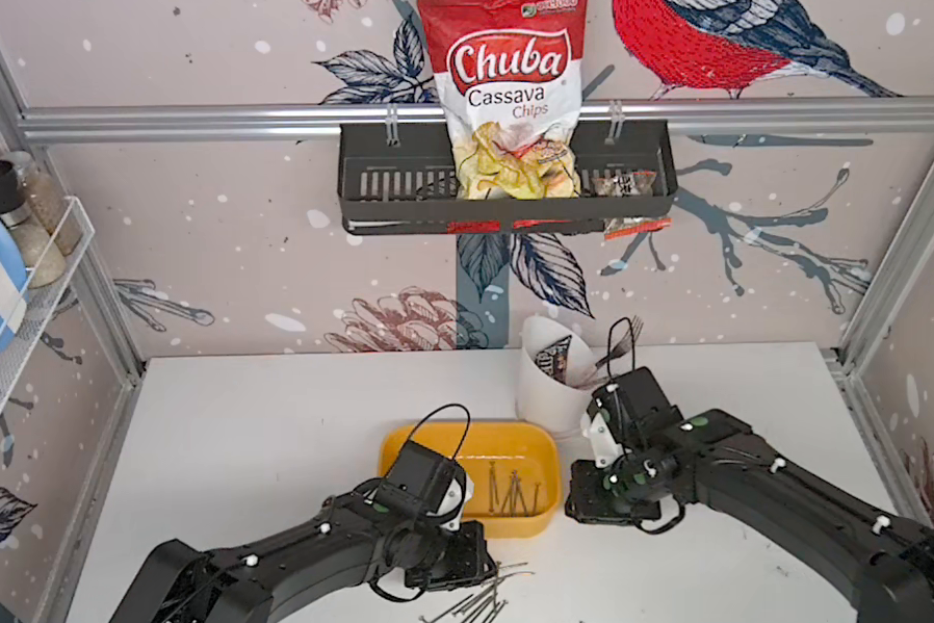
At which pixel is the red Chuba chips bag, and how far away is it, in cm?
(508, 61), 81.4 cm
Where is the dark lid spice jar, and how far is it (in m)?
(13, 185), 0.801 m
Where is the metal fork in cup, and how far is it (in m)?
(626, 340), 1.077 m
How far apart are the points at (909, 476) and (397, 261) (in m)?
0.839
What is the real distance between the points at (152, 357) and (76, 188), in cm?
30.9
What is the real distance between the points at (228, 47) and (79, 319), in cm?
48.2
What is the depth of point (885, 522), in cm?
52.7
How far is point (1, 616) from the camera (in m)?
0.949
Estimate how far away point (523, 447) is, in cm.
108.7
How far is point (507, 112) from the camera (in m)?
0.846
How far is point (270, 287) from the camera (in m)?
1.189
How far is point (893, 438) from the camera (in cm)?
117.6
